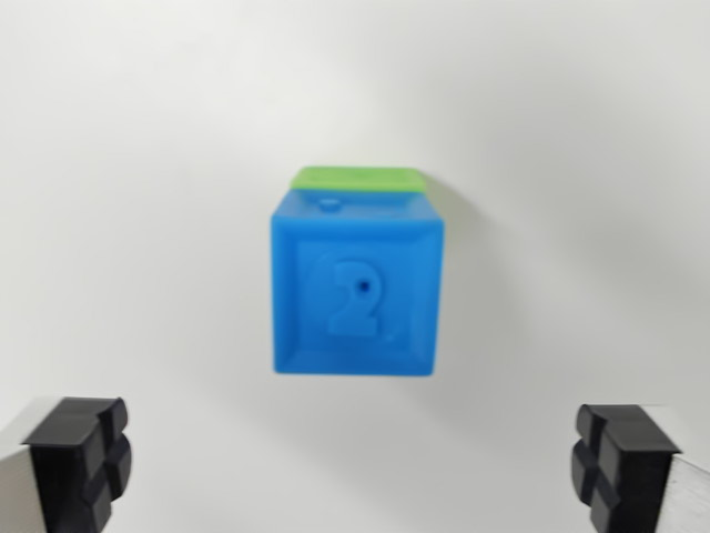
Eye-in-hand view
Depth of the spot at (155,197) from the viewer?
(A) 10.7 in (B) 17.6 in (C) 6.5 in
A
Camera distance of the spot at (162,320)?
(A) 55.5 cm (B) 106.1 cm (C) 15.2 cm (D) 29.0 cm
D
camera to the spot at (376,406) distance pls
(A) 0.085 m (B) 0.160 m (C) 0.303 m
C
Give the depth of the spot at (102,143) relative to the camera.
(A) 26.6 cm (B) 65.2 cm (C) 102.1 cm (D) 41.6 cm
A
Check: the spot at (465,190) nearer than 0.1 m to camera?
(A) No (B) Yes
A
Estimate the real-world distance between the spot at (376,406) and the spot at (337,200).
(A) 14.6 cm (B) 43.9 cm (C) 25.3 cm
A
